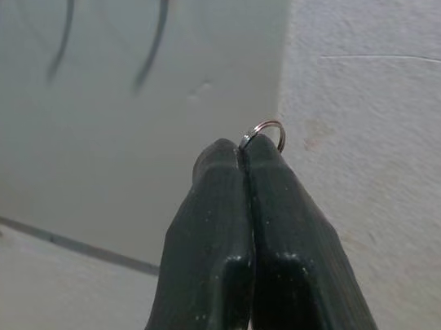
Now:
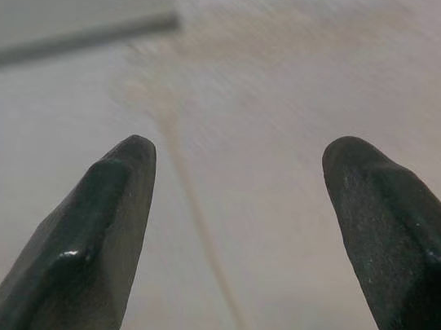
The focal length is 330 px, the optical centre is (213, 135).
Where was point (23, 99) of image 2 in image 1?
[72, 275]
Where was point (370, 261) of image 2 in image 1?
on the gripper
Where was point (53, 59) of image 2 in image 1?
[120, 262]
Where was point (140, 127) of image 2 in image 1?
out of view
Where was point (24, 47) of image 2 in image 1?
[97, 241]
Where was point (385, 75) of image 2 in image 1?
out of view
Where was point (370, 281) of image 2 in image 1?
on the gripper
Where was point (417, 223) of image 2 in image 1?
on the gripper
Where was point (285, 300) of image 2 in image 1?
out of view
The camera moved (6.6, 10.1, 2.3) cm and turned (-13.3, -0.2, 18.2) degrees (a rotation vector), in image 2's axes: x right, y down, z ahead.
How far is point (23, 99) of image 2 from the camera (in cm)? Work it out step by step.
In image 1: (72, 275)
Lens distortion: small
Corrected for the turn = (72, 275) rotated by (13.3, 0.2, -18.2) degrees = (120, 225)
Parallax in y = 225 - 99 = 126 px
Pixels from centre = 225 - 135 = 90 px
Depth = (focal length * move down - pixels from centre * move ahead) / parallax = (330 * 10.1 - 90 * 2.3) / 126 = (3333 - 207) / 126 = 3126 / 126 = 24.8 cm
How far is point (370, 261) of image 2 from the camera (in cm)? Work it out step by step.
In image 1: it moves with the camera, so can't triangulate
Estimated depth ~ 7.4 cm
